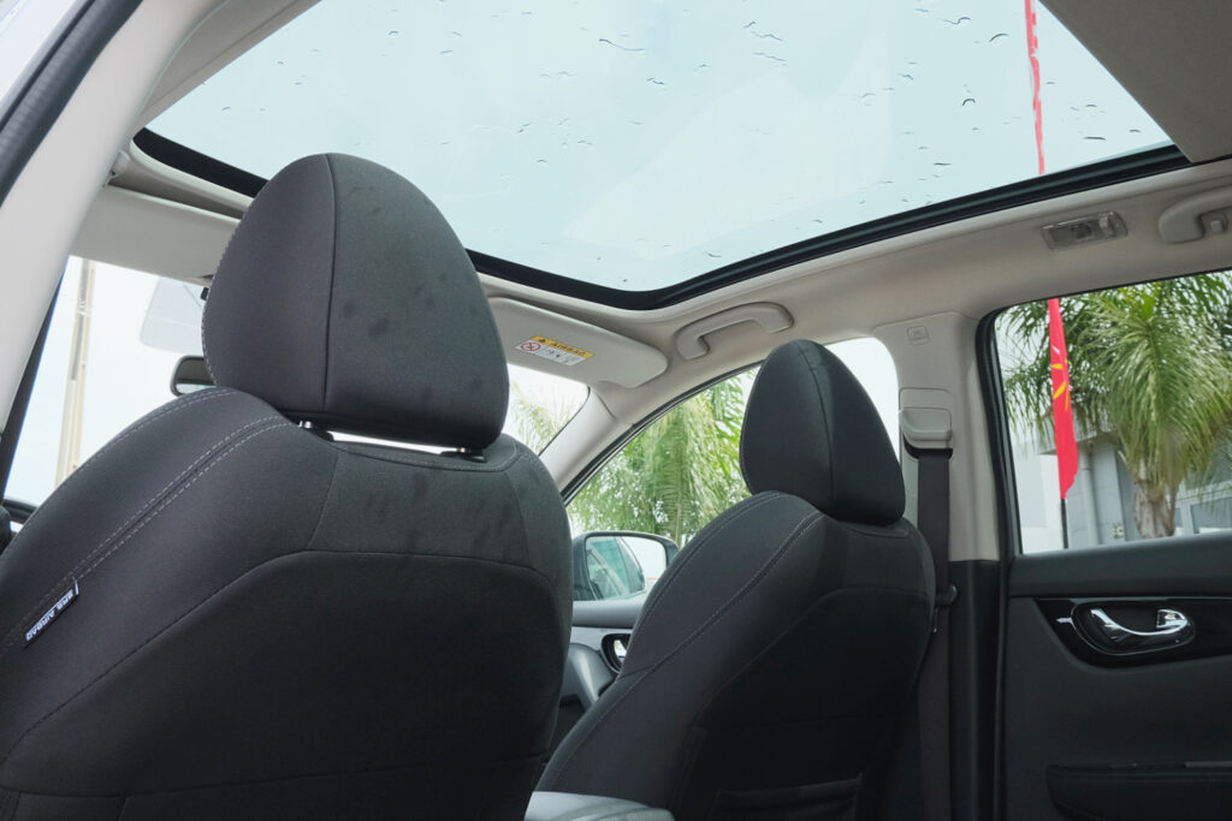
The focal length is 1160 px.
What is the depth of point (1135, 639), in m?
1.480
